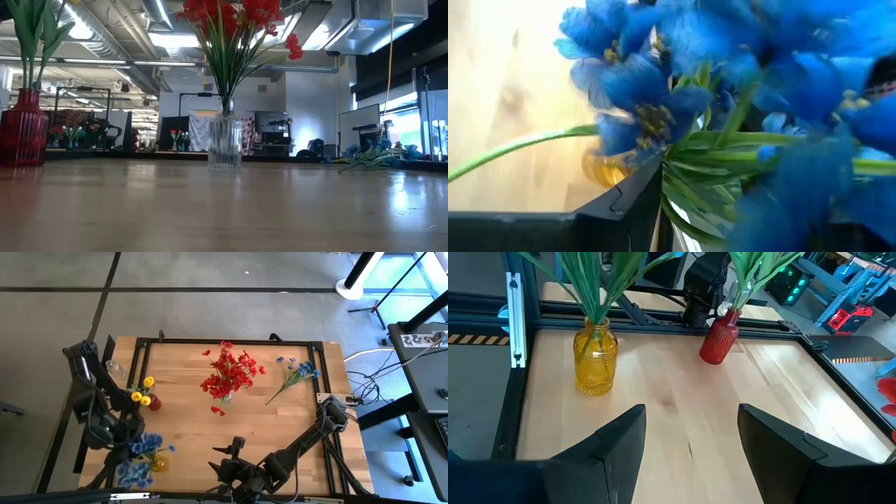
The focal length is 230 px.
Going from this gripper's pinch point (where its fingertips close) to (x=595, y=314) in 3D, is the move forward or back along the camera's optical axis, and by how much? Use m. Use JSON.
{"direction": "forward", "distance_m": 0.172}

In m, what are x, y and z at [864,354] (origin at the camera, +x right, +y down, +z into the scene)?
(2.406, -0.265, 2.805)

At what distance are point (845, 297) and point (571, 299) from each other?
3.436 meters

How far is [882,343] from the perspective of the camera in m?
3.232

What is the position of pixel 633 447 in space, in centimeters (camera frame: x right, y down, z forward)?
(-1.3, 2.5, 8.1)

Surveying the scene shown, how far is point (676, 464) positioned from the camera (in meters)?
0.336

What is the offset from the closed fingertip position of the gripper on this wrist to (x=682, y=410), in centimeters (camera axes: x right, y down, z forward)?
(1.0, 4.2, 29.7)

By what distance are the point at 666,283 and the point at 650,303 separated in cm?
211.6

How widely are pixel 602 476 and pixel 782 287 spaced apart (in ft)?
12.530

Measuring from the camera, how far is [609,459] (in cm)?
6.0

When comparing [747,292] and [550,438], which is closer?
[550,438]

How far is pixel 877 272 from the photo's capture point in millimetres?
2676

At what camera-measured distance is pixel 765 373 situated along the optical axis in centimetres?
55.1

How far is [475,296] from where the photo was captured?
430 mm

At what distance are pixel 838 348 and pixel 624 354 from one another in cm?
312.6

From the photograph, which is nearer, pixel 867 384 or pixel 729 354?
pixel 729 354

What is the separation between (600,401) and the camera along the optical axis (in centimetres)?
37.5

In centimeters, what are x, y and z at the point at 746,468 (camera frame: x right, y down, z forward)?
(12.1, 14.6, 36.2)

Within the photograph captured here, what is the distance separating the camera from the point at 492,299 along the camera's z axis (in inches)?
17.09

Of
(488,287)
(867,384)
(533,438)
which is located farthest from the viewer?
(867,384)

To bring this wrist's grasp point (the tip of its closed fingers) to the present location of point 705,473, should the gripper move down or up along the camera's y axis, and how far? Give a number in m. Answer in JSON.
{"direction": "down", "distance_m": 0.125}

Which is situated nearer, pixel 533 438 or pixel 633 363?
pixel 533 438

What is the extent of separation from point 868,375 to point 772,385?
277.1 centimetres

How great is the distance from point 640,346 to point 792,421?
0.352m

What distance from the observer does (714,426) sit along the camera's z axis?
0.402 m

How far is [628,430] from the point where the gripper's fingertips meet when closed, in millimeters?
41

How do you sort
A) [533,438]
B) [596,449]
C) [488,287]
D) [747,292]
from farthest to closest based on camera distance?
1. [488,287]
2. [747,292]
3. [533,438]
4. [596,449]
